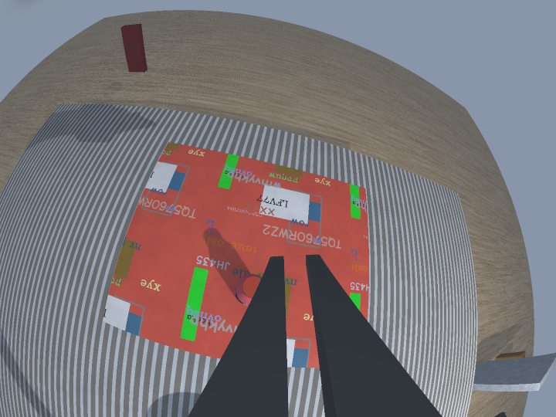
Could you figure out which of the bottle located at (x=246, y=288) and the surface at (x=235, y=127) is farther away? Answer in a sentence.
Of the bottle located at (x=246, y=288) and the surface at (x=235, y=127), the one sitting further away is the surface at (x=235, y=127).
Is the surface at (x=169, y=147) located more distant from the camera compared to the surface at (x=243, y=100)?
no
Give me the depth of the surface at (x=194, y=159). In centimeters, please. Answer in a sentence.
The photo places the surface at (x=194, y=159) at a depth of 46.7 cm.
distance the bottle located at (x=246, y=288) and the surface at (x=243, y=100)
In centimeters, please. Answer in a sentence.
Measured point to point, the bottle located at (x=246, y=288) and the surface at (x=243, y=100) are 177.4 cm apart.
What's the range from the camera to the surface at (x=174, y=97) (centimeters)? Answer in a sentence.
The distance between the camera and the surface at (x=174, y=97) comes out to 157.5 cm.
